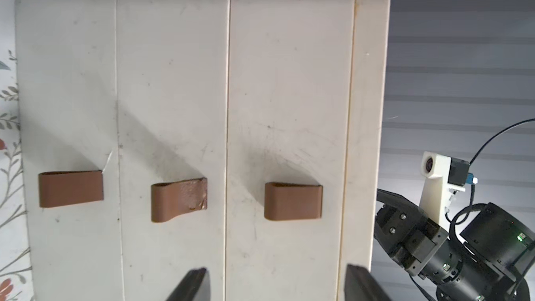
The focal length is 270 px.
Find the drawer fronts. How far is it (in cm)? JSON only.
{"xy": [182, 98], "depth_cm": 17.1}
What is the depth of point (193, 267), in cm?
18.5
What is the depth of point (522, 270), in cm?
32.1
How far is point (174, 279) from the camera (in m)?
0.188
